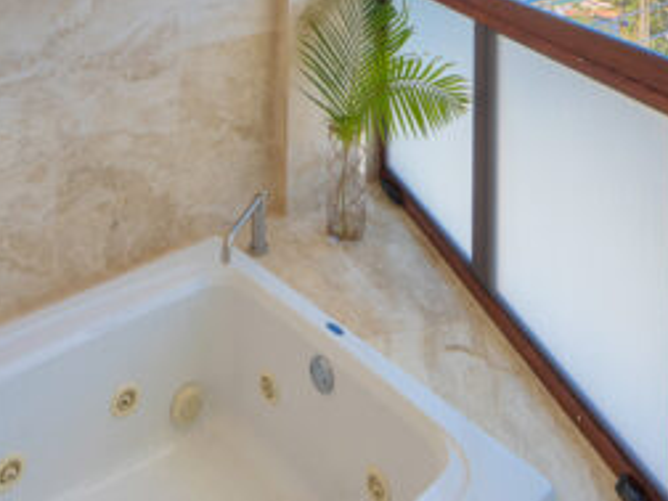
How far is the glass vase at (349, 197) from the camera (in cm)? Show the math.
Edges: (348, 142), (344, 241)
Real span ≈ 35.8 cm
Apparent span = √((348 − 344)² + (241 − 142)²) = 99 px
Focal length ≈ 840 px
Distance = focal length × real span ÷ apparent span = 840 × 35.8 ÷ 99 = 303.8 cm
